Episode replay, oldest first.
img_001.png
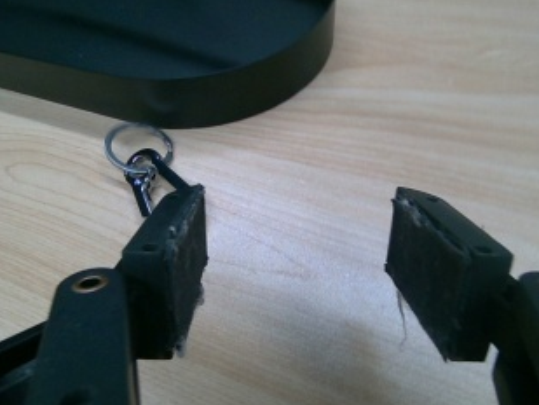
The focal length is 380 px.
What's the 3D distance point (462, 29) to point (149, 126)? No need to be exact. 18 centimetres
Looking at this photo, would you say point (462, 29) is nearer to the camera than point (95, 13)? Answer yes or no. yes
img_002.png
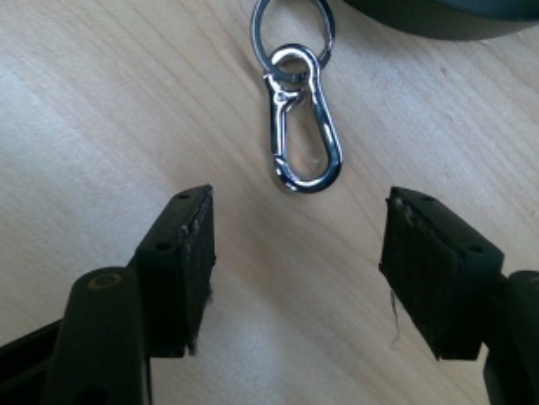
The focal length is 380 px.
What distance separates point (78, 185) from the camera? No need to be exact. 13 centimetres
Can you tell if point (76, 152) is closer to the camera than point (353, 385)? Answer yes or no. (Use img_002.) yes
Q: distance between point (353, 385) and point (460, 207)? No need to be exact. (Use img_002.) 8 centimetres
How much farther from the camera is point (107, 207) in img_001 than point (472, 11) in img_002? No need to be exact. 6 centimetres
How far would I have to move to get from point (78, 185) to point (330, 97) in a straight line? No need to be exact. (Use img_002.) 9 centimetres
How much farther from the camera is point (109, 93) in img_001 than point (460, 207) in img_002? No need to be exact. 3 centimetres
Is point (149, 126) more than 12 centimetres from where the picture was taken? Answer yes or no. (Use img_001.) yes
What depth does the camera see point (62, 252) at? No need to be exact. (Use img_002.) 13 centimetres
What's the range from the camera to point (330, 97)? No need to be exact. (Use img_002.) 13 centimetres
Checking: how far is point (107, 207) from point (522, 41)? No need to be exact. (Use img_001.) 23 centimetres
